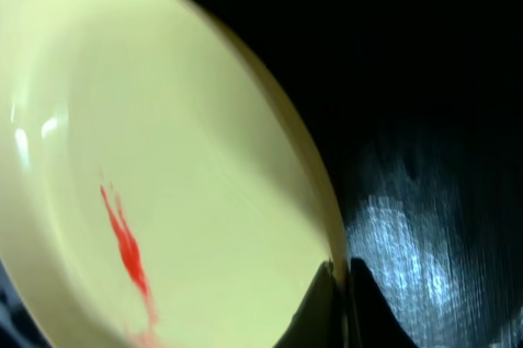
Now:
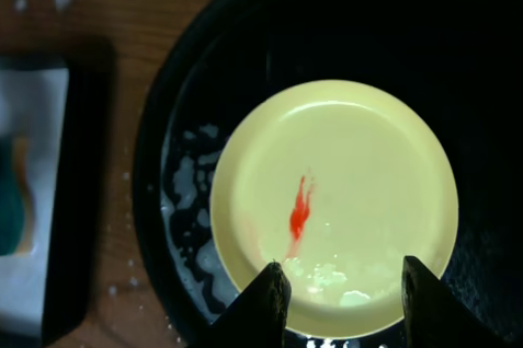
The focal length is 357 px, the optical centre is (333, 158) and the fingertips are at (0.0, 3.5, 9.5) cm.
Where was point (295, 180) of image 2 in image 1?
[96, 196]
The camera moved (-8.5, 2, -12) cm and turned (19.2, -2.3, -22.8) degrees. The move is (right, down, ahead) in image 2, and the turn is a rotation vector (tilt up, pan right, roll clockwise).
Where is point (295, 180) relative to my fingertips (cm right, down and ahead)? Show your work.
Same point in image 1: (96, 196)
Lens distortion: small
With the camera's turn undone = (96, 196) rotated by (-19.2, 2.3, 22.8) degrees = (85, 221)
Shift in x = 85 - 295 = -210 px
Pixels from centre = 85 - 333 = -248 px
Depth = (focal length · move right - pixels from centre · move ahead) / shift = (357 · (-8.5) - (-248) · (-12)) / (-210) = (-3034.5 - 2976) / (-210) = -6010.5 / (-210) = 28.6 cm
Right of the camera = (x - centre x) · depth / focal length = (295 - 333) · 28.6 / 357 = -3.0 cm
Down from the camera = (y - centre y) · depth / focal length = (180 - 158) · 28.6 / 357 = 1.8 cm
From the fingertips = (right, down, depth) - fingertips = (-3.0, 1.8, 28.6) - (0.0, 3.5, 9.5) = (-3.0, -1.7, 19.1) cm
Between the fingers? no
